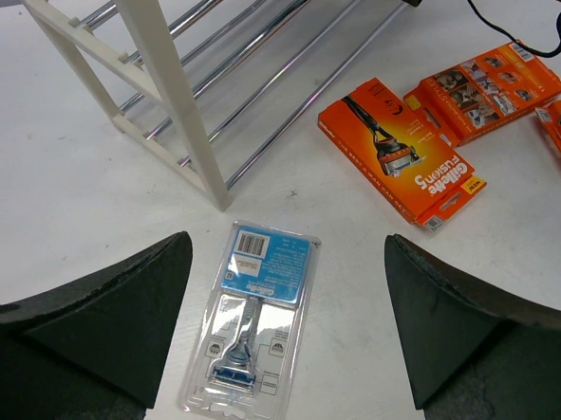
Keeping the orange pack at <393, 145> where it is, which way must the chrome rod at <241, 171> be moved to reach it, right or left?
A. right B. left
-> A.
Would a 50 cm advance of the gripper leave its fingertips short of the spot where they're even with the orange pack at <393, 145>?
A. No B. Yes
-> A.
